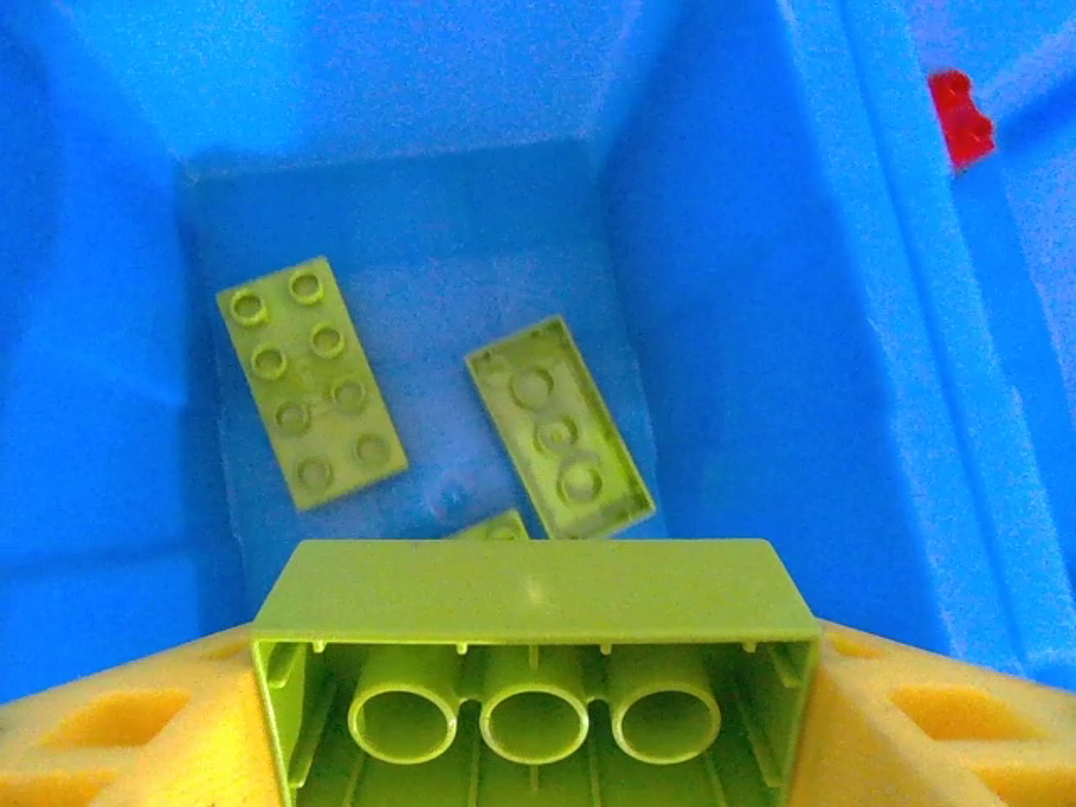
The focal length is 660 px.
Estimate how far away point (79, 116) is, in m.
0.155
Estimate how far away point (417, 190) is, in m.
0.214
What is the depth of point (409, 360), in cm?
20.3
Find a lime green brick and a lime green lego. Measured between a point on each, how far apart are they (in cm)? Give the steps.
Lime green brick: pixel (540, 394), depth ≈ 19.7 cm
Lime green lego: pixel (323, 411), depth ≈ 18.9 cm
Gap in the image plane ≈ 6.3 cm
Depth gap = 19.7 − 18.9 = 0.8 cm
Distance = √(gap in the image plane² + depth gap²) = √(6.3² + 0.8²) = 6.4 cm
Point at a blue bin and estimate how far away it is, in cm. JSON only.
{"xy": [703, 180], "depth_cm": 16.1}
